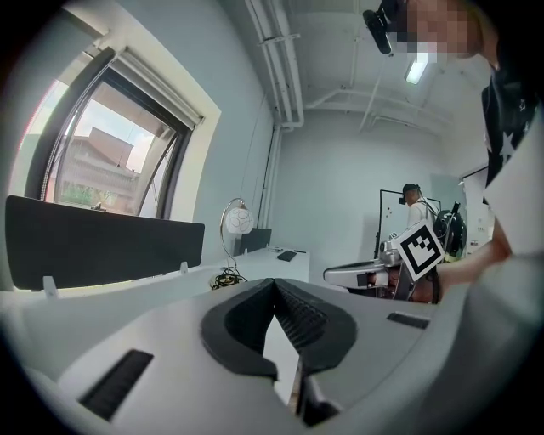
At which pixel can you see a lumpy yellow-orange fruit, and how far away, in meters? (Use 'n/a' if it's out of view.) n/a
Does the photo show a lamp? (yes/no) Yes.
